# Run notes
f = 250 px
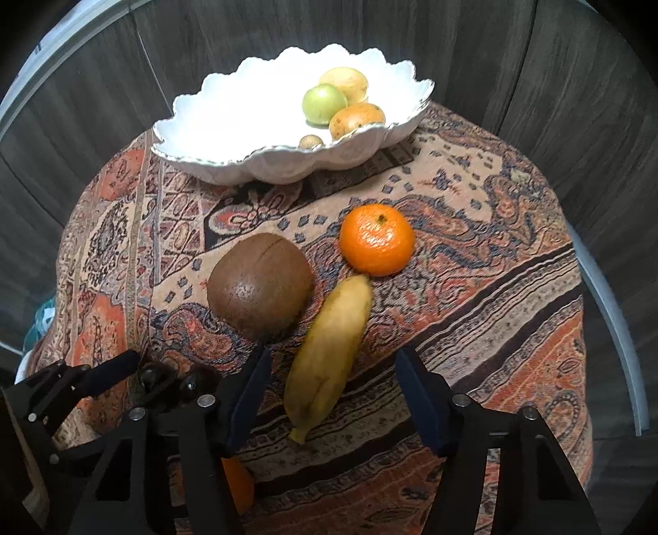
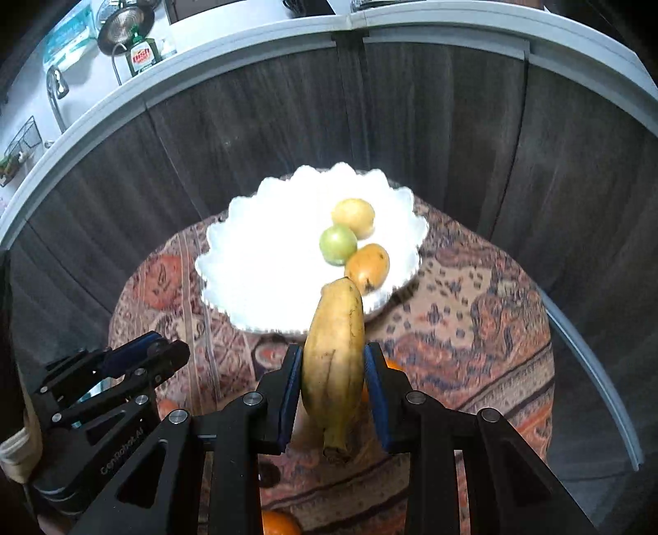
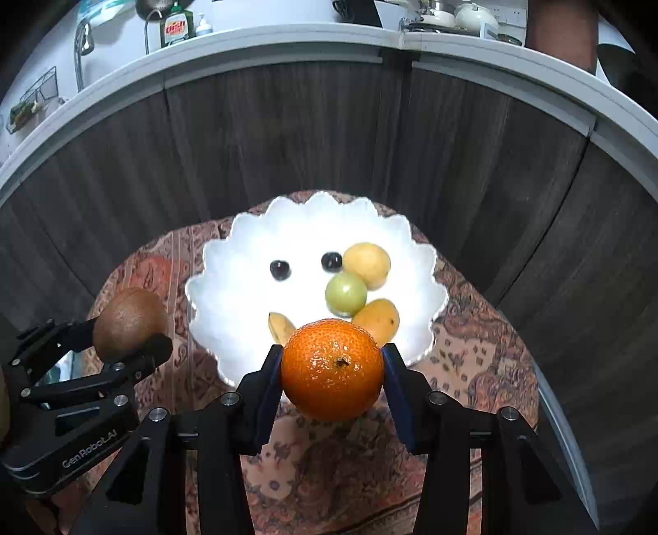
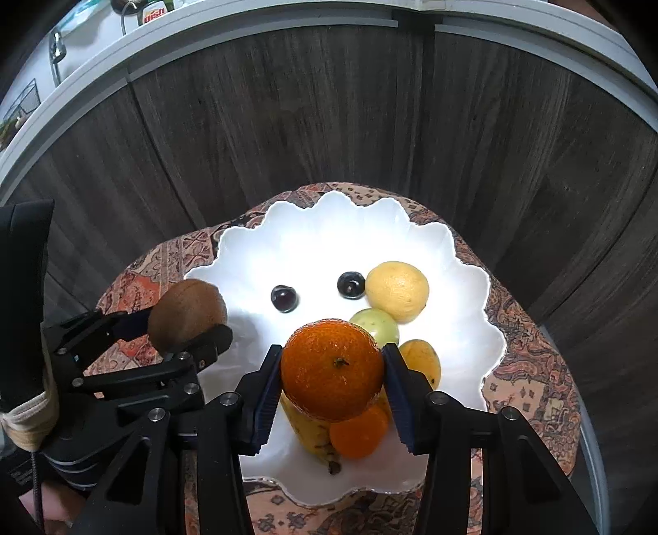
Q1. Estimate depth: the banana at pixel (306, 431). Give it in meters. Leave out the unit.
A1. 0.169

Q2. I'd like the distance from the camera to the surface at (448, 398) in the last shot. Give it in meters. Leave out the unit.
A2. 0.072

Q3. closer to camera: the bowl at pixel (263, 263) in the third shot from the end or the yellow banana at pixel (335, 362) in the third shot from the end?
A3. yellow banana

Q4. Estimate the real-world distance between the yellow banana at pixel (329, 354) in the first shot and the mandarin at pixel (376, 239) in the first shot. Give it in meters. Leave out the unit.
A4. 0.068

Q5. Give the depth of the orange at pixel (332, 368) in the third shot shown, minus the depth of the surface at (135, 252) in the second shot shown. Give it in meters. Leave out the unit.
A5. -0.374

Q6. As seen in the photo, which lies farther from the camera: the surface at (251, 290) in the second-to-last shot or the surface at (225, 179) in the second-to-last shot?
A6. surface at (225, 179) in the second-to-last shot

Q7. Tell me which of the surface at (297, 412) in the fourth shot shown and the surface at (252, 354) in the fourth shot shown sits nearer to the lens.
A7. surface at (297, 412) in the fourth shot shown

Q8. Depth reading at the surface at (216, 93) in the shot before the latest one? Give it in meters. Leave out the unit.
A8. 0.303

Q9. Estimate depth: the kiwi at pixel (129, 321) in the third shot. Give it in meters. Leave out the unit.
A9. 0.114

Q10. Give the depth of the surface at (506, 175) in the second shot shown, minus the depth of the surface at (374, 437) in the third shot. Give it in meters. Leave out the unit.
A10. 0.062

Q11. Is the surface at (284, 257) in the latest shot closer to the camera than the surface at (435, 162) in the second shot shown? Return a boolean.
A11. True

